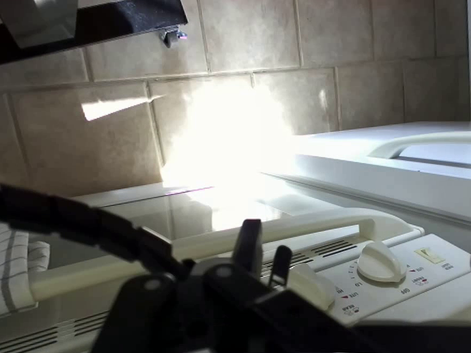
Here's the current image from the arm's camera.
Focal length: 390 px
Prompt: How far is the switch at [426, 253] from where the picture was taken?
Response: 0.451 metres

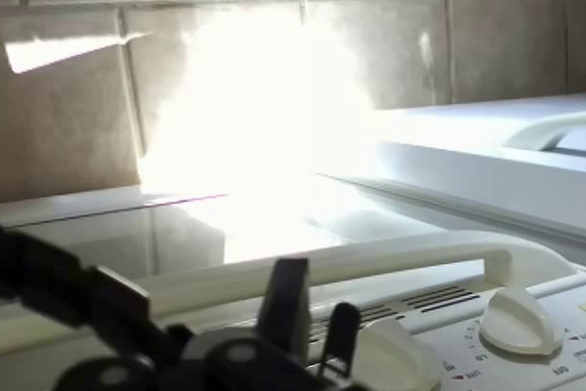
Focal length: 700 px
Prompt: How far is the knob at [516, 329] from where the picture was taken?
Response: 0.416 metres

